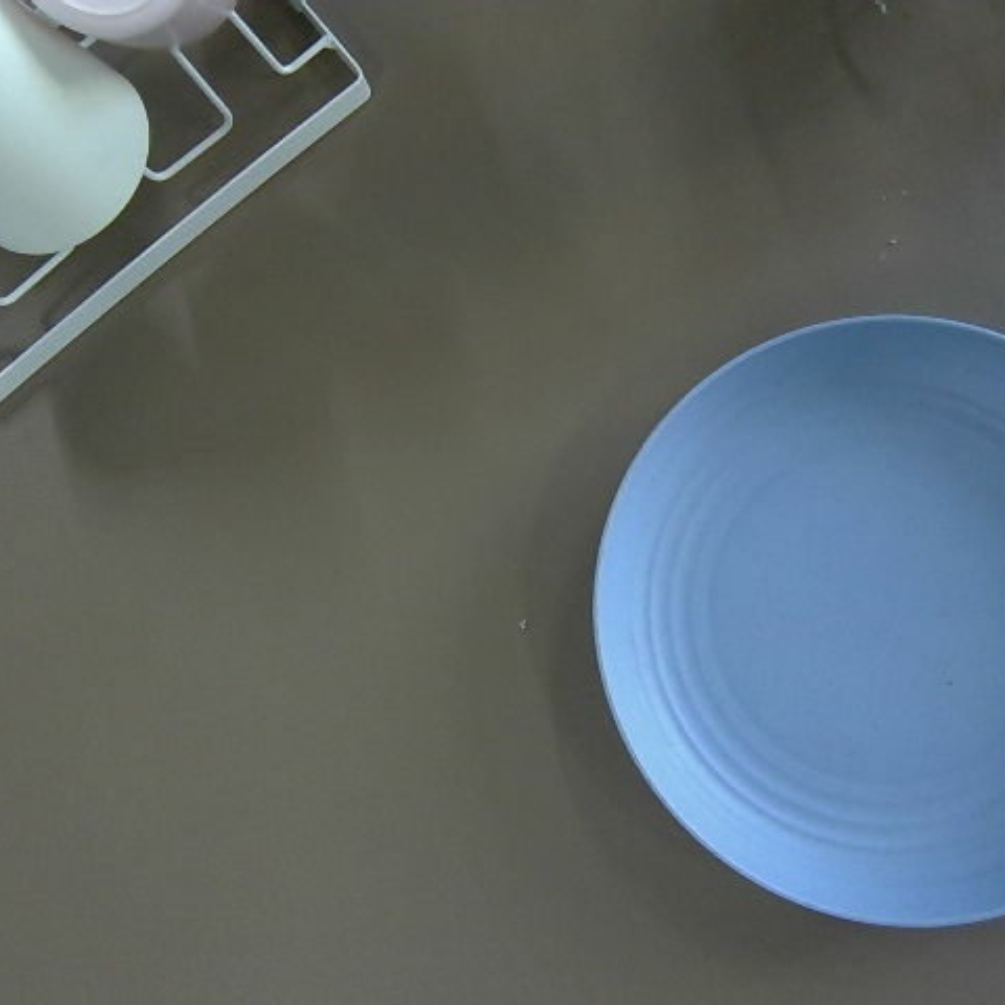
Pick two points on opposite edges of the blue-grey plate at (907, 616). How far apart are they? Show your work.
Physical span ≈ 22.5 cm
Edges: (904, 317), (904, 924)
Span in pixels = 924 - 317 = 607 px
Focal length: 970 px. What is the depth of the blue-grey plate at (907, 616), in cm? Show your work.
Distance = focal length × physical span / span in pixels = 970 × 22.5 / 607 = 36.0 cm
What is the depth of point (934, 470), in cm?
38.8
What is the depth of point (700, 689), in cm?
38.2
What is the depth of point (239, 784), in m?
0.398
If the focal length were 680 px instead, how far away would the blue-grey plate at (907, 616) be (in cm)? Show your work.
Distance = focal length × physical span / span in pixels = 680 × 22.5 / 607 = 25.2 cm
